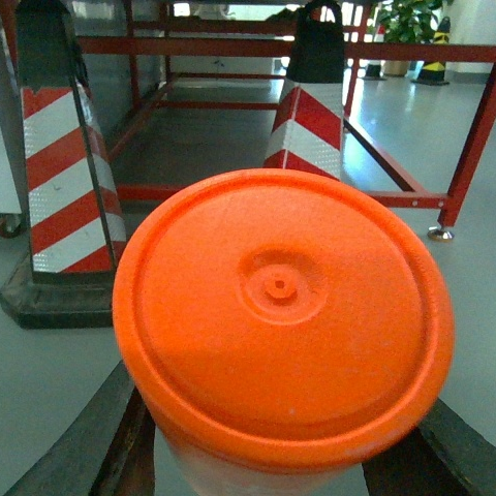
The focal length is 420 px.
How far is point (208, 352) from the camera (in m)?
0.062
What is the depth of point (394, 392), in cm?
6.0
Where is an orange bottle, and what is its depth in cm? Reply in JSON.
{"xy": [281, 321], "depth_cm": 6.3}
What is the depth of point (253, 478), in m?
0.066
